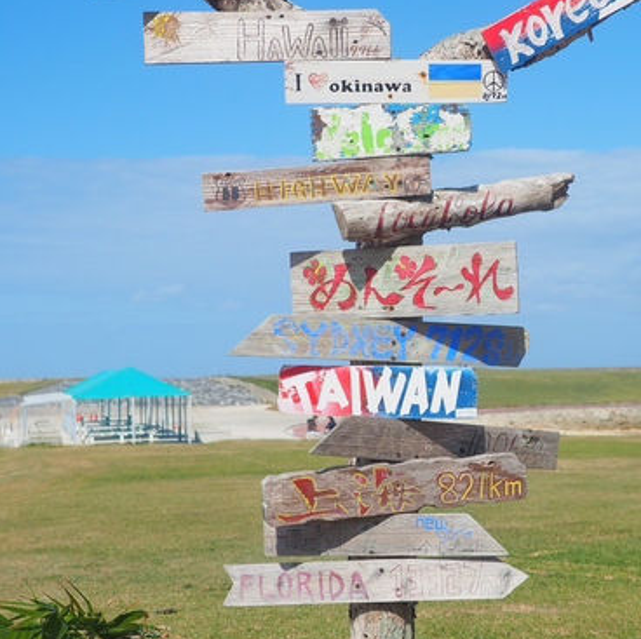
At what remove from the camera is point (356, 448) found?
593 cm

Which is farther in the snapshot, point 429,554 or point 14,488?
point 14,488

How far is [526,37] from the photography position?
20.6 feet

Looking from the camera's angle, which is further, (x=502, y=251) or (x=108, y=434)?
(x=108, y=434)

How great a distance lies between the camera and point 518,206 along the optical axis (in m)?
6.27

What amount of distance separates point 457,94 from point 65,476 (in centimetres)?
2471

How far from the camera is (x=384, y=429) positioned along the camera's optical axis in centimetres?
596

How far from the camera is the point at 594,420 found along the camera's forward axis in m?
65.8

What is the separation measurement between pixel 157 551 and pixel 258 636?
6.28 m

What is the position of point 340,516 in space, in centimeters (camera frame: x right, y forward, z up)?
(10, 580, -92)

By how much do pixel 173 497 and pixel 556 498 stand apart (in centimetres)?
738

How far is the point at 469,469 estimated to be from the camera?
5932mm

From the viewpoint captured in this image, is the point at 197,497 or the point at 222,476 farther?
the point at 222,476

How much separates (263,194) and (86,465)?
2665 cm

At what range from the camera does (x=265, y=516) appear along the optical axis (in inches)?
232

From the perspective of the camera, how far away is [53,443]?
43.4 meters

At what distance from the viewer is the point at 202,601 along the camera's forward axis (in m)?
12.6

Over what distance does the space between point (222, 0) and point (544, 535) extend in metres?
11.8

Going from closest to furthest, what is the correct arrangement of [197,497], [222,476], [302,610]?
1. [302,610]
2. [197,497]
3. [222,476]

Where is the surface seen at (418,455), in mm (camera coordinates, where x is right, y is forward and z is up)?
(487, 6069, -671)

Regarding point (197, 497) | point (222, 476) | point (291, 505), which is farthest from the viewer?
point (222, 476)

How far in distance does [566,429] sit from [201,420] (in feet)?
57.9

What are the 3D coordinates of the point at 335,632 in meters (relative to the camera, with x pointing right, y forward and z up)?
(0.13, 10.82, -2.74)
